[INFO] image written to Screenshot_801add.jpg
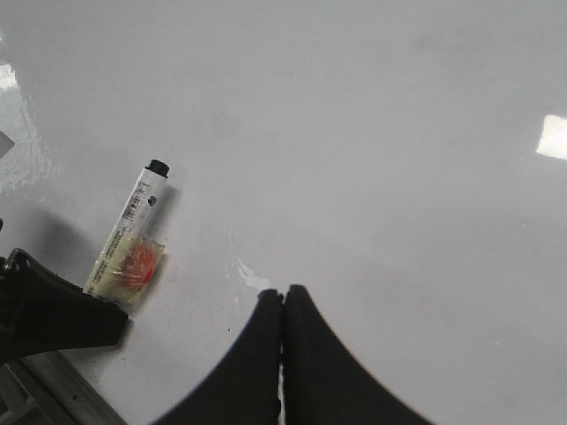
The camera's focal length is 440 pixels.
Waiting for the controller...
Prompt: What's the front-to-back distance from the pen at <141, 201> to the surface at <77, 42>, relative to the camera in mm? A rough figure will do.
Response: 124 millimetres.

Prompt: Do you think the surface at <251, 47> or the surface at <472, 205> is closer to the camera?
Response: The surface at <472, 205>.

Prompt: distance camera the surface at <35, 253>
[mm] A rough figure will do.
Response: 366 millimetres.

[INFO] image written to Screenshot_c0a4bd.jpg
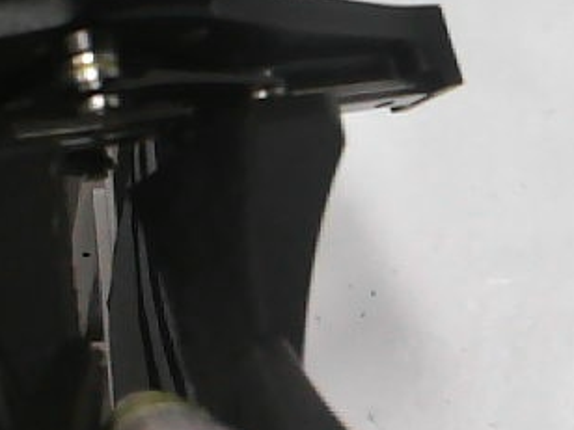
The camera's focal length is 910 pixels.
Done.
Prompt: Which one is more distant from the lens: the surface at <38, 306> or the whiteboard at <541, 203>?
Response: The whiteboard at <541, 203>.

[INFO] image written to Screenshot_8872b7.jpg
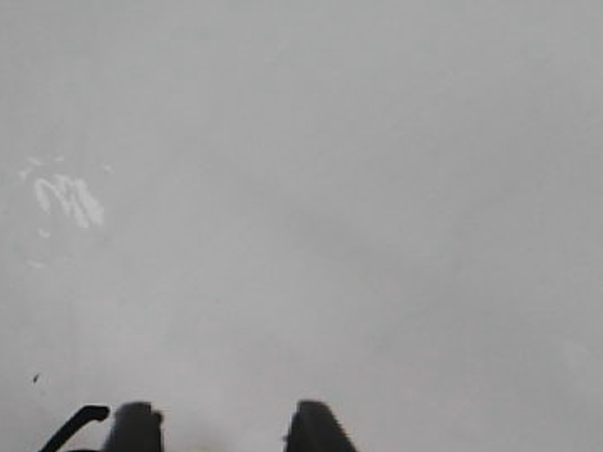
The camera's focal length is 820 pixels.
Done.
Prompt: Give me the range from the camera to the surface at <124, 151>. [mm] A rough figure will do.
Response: 189 millimetres.

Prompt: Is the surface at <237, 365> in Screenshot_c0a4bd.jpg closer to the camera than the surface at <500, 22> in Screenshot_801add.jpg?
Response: Yes.

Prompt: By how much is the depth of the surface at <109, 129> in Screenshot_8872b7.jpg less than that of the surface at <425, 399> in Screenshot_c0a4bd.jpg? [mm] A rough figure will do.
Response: 93 millimetres.

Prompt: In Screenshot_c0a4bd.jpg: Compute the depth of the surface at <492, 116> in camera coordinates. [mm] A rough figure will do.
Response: 326 millimetres.

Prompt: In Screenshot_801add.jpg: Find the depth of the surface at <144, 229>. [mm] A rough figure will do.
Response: 317 millimetres.

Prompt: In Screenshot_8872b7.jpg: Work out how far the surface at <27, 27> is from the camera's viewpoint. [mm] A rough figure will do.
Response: 199 millimetres.

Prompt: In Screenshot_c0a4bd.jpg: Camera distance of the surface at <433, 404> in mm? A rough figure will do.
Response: 282 millimetres.

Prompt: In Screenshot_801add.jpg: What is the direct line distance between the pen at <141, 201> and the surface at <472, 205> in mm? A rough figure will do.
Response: 207 millimetres.

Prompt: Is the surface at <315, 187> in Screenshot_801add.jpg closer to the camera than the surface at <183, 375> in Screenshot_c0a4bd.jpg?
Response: No.

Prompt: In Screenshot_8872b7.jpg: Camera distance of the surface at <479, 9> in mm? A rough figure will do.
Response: 173 millimetres.

